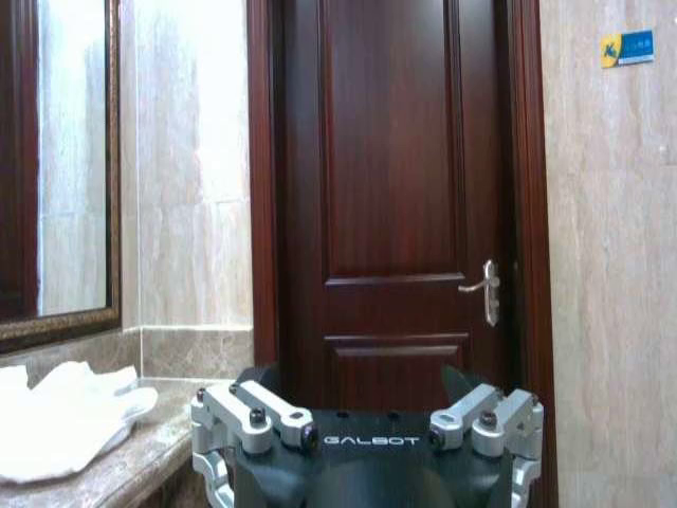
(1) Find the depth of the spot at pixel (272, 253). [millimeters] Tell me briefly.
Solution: Roughly 1020 millimeters from the viewpoint.
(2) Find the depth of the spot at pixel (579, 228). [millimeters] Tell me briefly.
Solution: Roughly 918 millimeters from the viewpoint.
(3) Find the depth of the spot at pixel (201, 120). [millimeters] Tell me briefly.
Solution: Roughly 1087 millimeters from the viewpoint.
